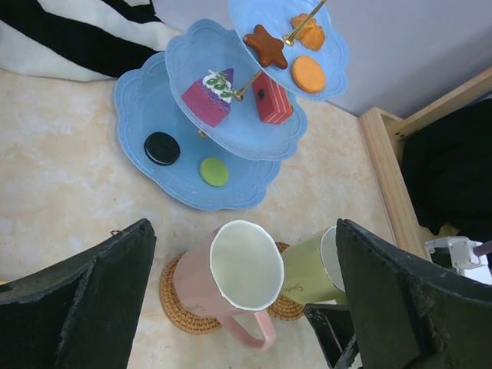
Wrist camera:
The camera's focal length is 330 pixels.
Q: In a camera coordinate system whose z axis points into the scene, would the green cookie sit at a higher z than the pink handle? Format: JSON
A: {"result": "yes"}
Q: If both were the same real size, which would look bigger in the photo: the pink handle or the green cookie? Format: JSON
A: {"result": "the pink handle"}
